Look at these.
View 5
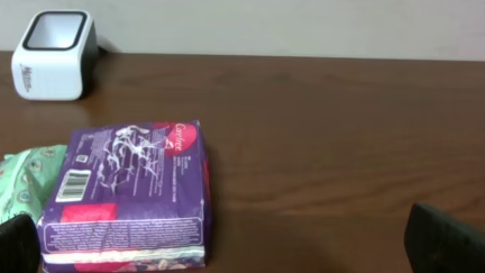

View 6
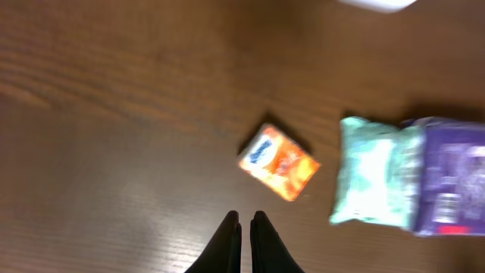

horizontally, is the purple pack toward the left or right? right
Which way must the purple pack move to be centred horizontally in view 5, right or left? right
